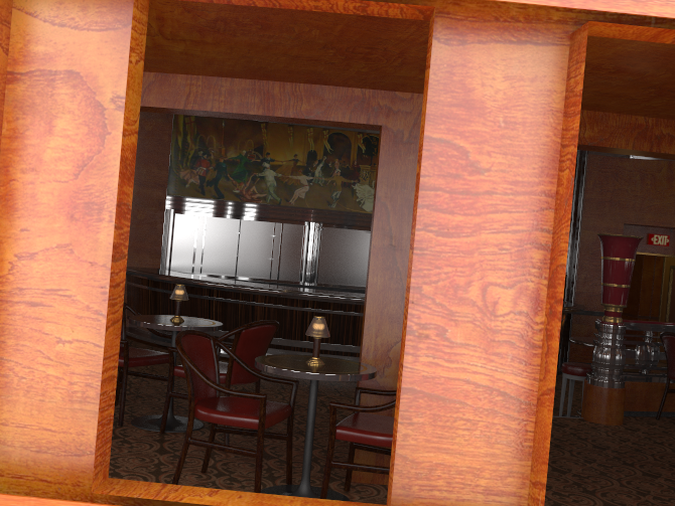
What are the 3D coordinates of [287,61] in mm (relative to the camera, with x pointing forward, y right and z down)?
(4485, -251, -963)

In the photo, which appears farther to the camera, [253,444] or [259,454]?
[253,444]

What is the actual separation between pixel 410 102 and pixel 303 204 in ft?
31.2

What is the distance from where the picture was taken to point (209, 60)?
4.64 meters

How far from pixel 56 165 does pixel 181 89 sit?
8.42 feet

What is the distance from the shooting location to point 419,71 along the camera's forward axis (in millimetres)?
4446

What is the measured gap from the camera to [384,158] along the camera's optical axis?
5.09m

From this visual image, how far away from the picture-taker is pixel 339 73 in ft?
15.4

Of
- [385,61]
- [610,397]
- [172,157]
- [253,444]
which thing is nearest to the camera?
[385,61]

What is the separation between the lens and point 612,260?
7.67 m

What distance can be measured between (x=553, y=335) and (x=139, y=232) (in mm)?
12000

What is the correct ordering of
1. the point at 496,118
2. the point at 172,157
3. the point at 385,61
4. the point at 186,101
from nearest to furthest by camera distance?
the point at 496,118, the point at 385,61, the point at 186,101, the point at 172,157

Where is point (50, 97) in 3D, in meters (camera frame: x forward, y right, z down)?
(2.67, -0.86, -0.47)

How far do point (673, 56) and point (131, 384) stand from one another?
5.31m

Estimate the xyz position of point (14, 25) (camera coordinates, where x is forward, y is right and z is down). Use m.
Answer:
(2.67, -0.97, -0.68)

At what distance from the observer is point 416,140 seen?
5.10m

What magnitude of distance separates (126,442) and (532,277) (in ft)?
12.0

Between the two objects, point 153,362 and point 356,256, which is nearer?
point 153,362

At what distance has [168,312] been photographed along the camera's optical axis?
12746 millimetres

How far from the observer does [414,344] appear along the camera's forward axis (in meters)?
2.64

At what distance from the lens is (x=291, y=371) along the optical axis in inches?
173

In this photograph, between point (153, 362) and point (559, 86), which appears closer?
point (559, 86)

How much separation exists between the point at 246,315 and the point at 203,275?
2.71 metres
